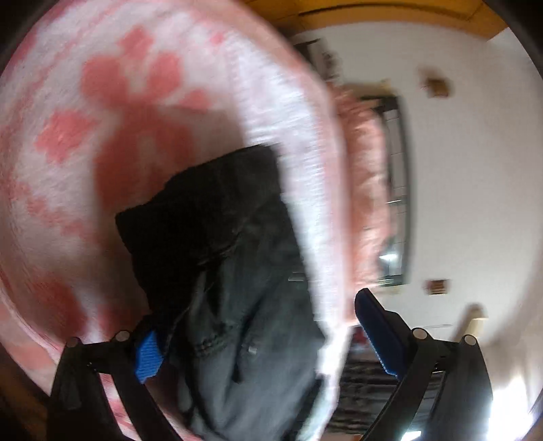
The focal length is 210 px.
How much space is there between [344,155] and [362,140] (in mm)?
135

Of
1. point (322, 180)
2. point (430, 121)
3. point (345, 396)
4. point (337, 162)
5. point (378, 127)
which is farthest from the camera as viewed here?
point (345, 396)

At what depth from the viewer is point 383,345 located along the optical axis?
0.07m

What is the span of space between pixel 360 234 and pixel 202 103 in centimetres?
98.4

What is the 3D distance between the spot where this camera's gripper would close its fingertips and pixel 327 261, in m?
0.36

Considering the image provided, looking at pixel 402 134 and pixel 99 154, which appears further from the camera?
pixel 402 134

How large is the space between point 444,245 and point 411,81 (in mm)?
1722

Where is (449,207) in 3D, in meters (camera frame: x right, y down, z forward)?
(1.826, -0.245, 1.546)

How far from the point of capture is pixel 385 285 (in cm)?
211.9

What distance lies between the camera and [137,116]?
0.367 feet

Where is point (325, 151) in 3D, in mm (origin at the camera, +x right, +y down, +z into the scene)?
(149, -218, 531)

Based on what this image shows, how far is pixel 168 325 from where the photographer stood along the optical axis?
89 millimetres

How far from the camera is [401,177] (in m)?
1.65

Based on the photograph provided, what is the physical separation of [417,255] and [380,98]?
165.1cm

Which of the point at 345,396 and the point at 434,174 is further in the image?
the point at 345,396

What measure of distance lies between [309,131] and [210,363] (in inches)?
17.09

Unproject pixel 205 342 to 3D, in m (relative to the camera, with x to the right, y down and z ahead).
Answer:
(-0.041, 0.070, 0.114)

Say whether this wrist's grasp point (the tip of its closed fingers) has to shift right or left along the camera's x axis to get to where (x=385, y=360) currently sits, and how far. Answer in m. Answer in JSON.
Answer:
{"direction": "right", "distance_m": 0.050}

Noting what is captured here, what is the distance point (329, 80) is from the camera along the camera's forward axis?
1.26m

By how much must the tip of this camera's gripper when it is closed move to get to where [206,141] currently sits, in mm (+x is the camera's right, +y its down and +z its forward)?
(-61, -119, 47)

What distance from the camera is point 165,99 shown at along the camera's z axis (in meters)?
0.13

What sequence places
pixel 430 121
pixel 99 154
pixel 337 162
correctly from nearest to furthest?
pixel 99 154 → pixel 337 162 → pixel 430 121

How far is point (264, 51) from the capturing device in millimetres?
261

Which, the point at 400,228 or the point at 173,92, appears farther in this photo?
the point at 400,228

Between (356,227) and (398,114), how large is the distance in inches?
53.77

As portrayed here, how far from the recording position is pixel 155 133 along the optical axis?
0.13m

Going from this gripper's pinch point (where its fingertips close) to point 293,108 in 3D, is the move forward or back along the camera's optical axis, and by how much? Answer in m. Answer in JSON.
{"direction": "forward", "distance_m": 0.210}
